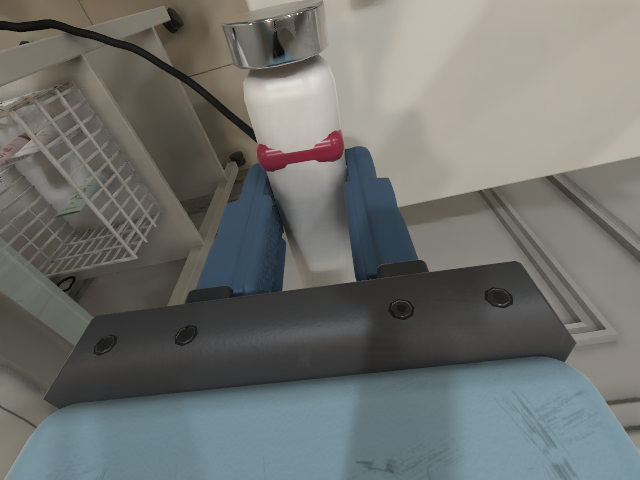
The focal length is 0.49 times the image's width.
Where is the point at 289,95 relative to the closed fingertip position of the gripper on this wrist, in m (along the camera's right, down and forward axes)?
(-0.006, -0.019, -0.049)

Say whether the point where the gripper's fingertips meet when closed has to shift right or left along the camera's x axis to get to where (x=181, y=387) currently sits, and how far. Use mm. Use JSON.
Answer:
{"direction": "left", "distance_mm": 21}

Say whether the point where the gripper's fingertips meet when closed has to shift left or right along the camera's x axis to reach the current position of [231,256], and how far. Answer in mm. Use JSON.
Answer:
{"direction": "left", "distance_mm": 23}

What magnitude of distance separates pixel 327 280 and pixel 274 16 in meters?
0.11

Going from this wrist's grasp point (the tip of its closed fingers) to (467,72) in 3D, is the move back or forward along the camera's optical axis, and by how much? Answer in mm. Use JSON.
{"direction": "forward", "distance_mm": 76}

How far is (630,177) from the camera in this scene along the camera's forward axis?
710 mm

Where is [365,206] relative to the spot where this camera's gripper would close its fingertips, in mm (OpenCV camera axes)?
(18, 16, -46)

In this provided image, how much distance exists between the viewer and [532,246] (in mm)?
628

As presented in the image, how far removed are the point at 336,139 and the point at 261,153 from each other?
0.088ft

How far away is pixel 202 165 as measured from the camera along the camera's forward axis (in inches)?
38.38

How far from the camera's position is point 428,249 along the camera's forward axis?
69.7cm

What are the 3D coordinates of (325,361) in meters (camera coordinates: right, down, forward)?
(0.001, 0.021, 0.056)

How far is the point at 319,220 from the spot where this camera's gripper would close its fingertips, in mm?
26

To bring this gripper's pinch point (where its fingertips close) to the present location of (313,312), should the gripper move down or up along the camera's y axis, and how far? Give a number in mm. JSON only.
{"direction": "down", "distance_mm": 41}

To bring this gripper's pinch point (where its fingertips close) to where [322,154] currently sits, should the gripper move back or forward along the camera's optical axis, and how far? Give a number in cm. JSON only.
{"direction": "back", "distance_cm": 3.6}

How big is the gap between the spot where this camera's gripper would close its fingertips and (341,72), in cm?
11.7

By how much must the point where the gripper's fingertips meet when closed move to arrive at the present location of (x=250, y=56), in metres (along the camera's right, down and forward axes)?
(-0.017, -0.026, -0.058)

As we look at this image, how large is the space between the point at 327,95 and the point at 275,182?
3.7 centimetres

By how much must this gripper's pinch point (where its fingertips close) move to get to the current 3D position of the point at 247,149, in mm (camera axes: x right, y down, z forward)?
(-255, -296, 1005)

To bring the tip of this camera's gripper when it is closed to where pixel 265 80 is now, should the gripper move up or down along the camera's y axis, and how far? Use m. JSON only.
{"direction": "up", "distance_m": 0.023}
